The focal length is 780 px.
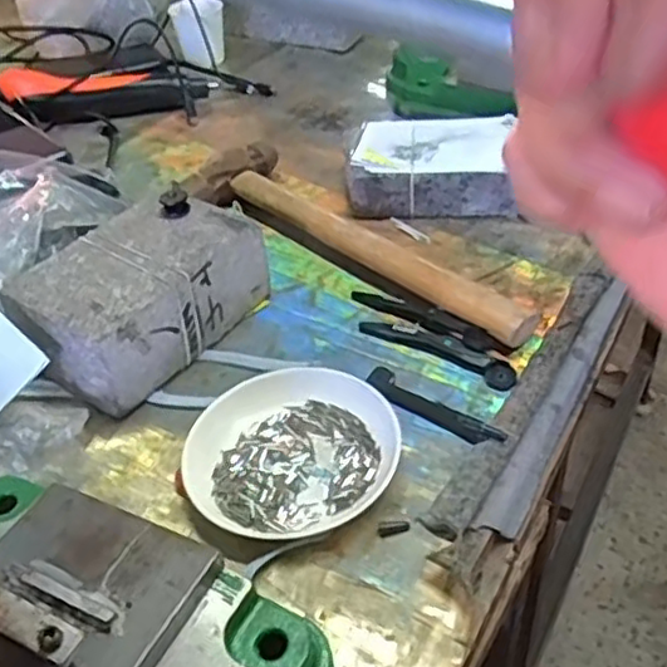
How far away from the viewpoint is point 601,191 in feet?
0.495

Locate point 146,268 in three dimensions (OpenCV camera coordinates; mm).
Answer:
(-117, -41, 491)

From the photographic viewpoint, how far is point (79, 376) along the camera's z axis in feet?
1.543

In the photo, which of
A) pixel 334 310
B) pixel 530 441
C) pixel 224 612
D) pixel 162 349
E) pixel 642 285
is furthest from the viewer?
pixel 334 310

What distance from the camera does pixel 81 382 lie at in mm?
475

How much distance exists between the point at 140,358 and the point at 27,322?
0.077 meters

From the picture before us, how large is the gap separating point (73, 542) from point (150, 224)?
0.808 ft

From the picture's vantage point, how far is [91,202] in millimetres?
592

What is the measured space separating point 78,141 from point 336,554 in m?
0.523

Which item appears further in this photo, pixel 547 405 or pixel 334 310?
pixel 334 310

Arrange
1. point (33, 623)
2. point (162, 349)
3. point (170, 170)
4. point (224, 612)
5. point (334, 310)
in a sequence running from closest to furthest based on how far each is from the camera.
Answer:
1. point (33, 623)
2. point (224, 612)
3. point (162, 349)
4. point (334, 310)
5. point (170, 170)

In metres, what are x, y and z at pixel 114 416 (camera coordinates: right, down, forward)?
(-0.133, 0.051, 0.476)

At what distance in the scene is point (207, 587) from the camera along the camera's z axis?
13.53 inches

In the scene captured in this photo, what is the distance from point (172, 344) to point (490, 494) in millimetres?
216

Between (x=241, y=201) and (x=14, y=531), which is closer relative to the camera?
(x=14, y=531)

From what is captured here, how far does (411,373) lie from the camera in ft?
1.606

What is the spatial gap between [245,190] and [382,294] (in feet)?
0.543

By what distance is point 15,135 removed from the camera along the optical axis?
2.250 ft

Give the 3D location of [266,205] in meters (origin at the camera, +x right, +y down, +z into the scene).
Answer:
(-0.053, -0.102, 0.624)

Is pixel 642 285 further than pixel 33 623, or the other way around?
pixel 33 623

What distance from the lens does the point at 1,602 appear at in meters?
0.306

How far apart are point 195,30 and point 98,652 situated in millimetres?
698

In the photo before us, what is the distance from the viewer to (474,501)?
1.312 feet
